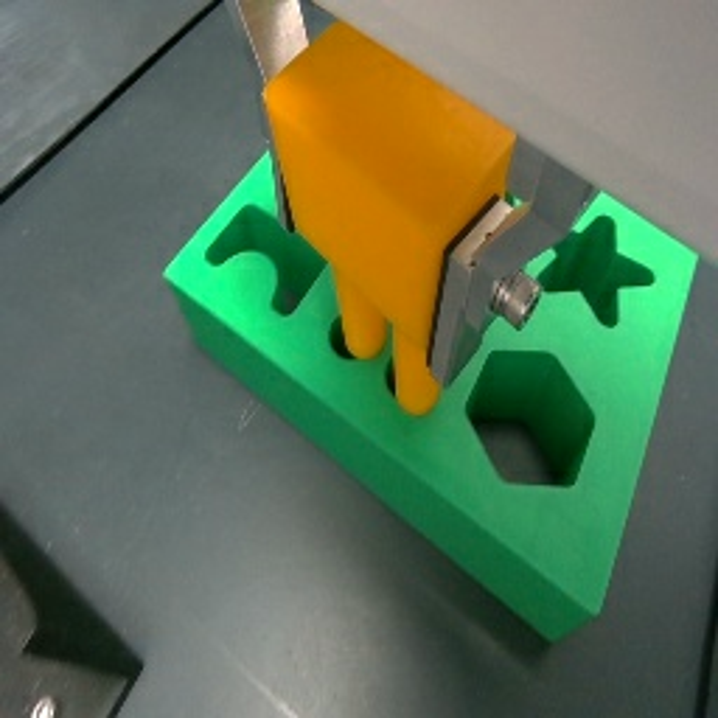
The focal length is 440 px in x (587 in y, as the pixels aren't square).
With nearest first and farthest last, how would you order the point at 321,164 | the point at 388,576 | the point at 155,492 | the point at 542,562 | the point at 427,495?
the point at 321,164 < the point at 542,562 < the point at 427,495 < the point at 388,576 < the point at 155,492

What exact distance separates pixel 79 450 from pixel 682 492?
32.2 cm

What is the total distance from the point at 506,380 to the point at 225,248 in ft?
0.533

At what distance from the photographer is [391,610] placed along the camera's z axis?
0.666ft

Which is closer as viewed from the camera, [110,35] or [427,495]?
[427,495]

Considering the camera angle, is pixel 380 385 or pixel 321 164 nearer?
pixel 321 164

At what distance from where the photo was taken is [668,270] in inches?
8.34

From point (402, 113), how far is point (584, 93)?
7.0cm

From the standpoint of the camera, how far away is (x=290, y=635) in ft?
0.660

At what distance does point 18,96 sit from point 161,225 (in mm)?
158

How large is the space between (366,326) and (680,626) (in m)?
0.171

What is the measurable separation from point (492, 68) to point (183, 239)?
28.6cm

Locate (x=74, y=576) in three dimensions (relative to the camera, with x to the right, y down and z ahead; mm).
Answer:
(-140, 82, 219)

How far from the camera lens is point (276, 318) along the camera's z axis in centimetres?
21.5

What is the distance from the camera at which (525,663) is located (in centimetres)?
19.0

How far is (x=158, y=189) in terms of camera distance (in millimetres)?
340

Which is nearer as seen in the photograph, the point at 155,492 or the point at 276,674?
the point at 276,674

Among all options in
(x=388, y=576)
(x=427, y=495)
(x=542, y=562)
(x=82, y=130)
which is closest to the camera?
(x=542, y=562)

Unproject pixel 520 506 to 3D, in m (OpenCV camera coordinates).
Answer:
(0.066, 0.043, 0.169)

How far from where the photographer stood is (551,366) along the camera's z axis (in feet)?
0.657

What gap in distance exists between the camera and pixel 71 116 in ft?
1.216

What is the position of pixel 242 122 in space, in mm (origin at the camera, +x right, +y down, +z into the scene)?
(-92, -150, 369)

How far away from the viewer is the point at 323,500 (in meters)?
0.227
